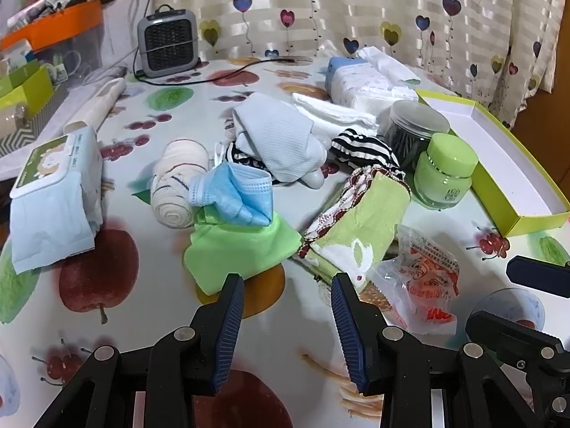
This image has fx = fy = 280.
**If the tissue pack were moved to exactly where the rolled bandage is, would it look bigger in the photo?**
Yes.

**Which way should a wrist camera swing, right or left, to re-center its view from the tissue pack to the rolled bandage?**
Left.

**One person says the rolled bandage is left of the tissue pack in the camera view; another says right. Which word did the correct person use: left or right?**
Left.

**Suppose the lens is sharp at the distance of the tissue pack. Is the rolled bandage blurry from being in front of the focus or behind the focus?**
In front of the focus.

